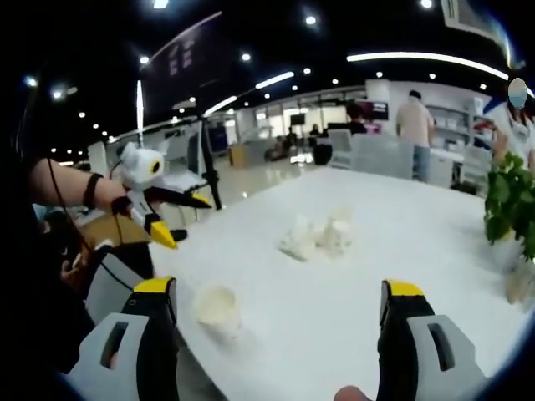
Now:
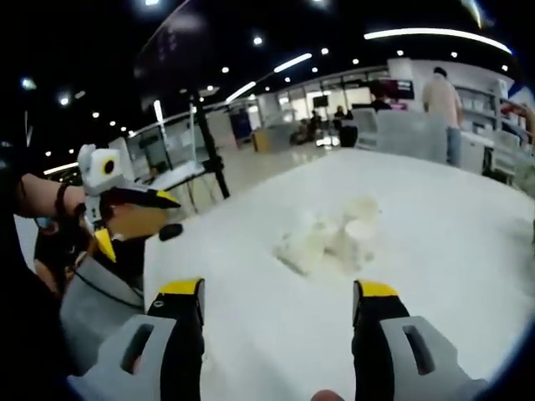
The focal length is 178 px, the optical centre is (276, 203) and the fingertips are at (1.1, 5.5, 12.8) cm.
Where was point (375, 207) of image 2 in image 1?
[352, 212]
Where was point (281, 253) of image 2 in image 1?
[283, 246]
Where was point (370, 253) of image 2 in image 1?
[349, 242]
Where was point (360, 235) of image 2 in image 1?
[343, 230]
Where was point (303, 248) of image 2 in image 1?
[302, 240]
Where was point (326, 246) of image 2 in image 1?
[316, 240]
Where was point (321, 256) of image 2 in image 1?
[314, 247]
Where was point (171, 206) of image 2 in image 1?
[203, 207]
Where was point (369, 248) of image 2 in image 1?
[348, 238]
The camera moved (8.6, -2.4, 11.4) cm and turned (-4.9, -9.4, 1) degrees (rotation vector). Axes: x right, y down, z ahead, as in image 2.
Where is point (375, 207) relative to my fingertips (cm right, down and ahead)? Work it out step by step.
Same point in image 1: (352, 212)
Lens distortion: too large to triangulate
Estimated depth: about 29.2 cm
Right of the camera: about 18.2 cm
Down from the camera: about 0.8 cm
Offset = (right, down, depth) - fingertips = (18.2, 0.8, 29.2) - (1.1, 5.5, 12.8) = (17.1, -4.7, 16.4) cm
Between the fingers? no
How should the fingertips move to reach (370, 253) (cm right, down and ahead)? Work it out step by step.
Same point in image 1: (349, 242)
Lens distortion: too large to triangulate
Estimated depth: about 24.4 cm
Right of the camera: about 14.8 cm
Down from the camera: about 7.9 cm
Offset = (right, down, depth) - fingertips = (14.8, 7.9, 24.4) - (1.1, 5.5, 12.8) = (13.7, 2.4, 11.6) cm
Between the fingers? no
